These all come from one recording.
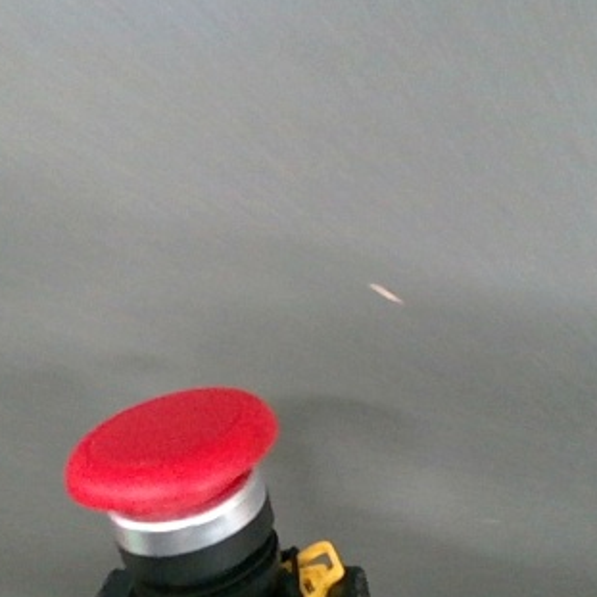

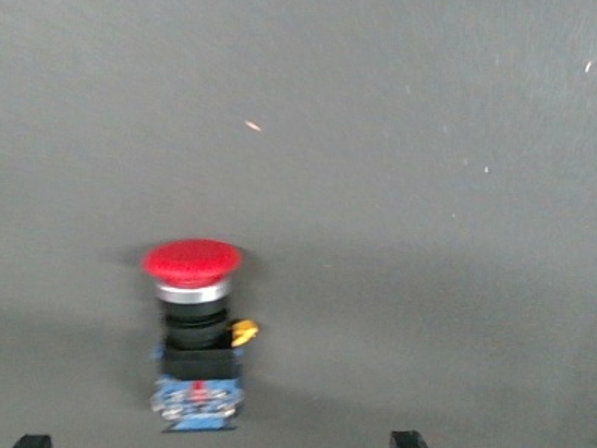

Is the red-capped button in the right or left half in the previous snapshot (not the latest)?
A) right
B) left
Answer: B)
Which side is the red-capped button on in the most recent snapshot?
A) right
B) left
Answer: B)
